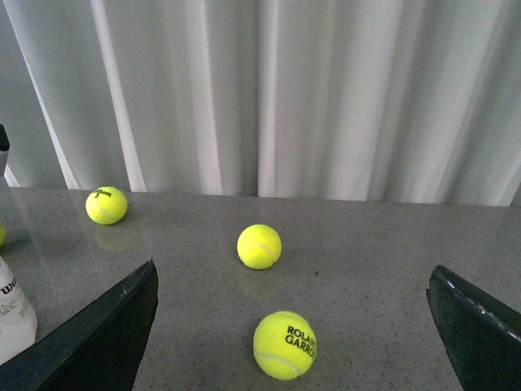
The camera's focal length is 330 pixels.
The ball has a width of 0.066 meters.
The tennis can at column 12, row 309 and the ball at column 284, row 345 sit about 0.279 meters from each other.
